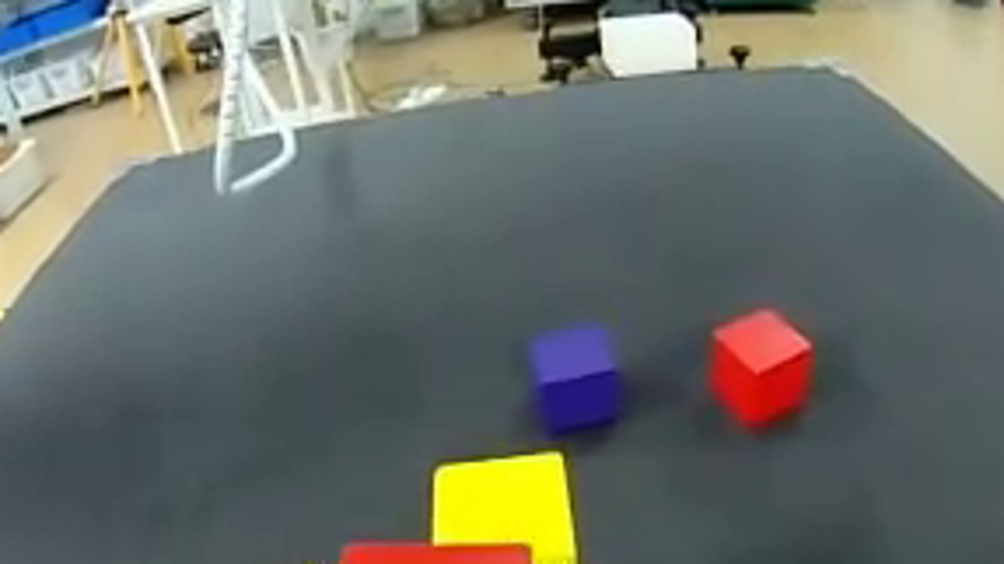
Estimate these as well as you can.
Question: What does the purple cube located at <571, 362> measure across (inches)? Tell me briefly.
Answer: The physical width of the purple cube located at <571, 362> comes out to 1.3 in.

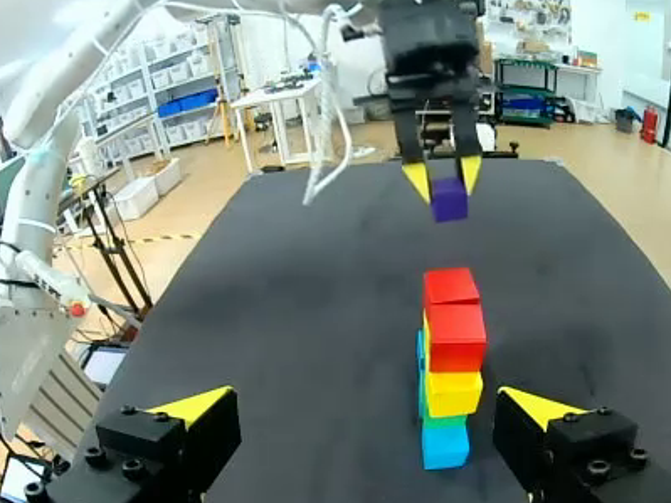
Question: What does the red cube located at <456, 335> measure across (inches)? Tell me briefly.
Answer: The physical width of the red cube located at <456, 335> comes out to 1.2 in.

